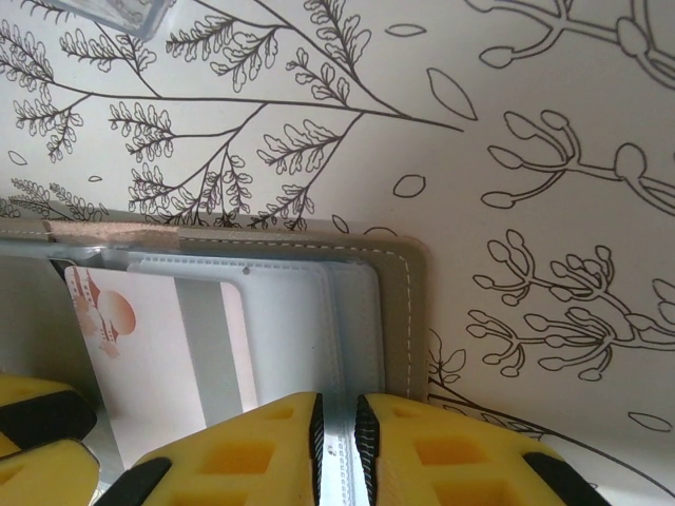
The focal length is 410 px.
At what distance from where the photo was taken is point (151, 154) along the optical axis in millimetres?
97

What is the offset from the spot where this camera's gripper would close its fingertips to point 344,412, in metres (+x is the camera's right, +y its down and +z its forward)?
(0.000, 0.002, 0.002)

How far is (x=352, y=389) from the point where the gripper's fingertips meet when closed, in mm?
5

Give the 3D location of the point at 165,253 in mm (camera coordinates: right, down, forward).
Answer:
(-43, 0, 101)

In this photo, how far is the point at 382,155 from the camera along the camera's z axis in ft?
0.253

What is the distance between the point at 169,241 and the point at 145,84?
36 millimetres

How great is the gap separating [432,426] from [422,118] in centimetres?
5.4

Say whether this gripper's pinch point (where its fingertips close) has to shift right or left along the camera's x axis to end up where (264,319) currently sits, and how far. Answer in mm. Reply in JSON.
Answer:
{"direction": "left", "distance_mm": 19}

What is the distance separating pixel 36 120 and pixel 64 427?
0.089 metres

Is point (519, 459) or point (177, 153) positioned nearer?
point (519, 459)

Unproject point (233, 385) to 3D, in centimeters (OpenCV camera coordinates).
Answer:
(-2.7, 3.4, 10.4)

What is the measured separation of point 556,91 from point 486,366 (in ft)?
0.171

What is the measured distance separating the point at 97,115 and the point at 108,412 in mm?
89

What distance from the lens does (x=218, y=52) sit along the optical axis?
0.269 feet

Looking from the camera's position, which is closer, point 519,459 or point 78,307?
point 519,459

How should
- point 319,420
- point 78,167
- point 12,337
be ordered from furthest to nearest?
1. point 12,337
2. point 78,167
3. point 319,420

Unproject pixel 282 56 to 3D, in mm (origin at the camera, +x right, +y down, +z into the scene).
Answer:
(-11, -37, 78)

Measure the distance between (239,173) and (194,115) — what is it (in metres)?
0.016

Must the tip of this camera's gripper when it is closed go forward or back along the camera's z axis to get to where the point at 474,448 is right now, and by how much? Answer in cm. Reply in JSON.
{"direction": "back", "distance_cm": 2.5}

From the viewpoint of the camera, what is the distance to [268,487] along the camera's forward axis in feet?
0.184

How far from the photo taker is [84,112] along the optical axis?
10.0cm

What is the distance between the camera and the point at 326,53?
75 millimetres

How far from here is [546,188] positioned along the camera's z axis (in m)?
0.069

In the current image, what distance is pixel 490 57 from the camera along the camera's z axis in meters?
0.065

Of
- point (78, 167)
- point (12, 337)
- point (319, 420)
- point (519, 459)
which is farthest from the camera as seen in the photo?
point (12, 337)

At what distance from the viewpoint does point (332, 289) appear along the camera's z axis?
0.087m

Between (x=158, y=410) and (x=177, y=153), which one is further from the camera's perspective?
(x=158, y=410)
